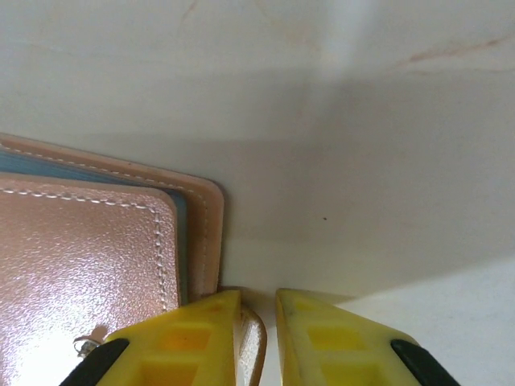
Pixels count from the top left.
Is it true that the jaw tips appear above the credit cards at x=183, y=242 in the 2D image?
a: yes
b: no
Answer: b
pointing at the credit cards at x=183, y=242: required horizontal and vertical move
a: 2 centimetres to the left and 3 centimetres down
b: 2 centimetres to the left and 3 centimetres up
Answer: b
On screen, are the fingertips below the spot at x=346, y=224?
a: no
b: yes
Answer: b
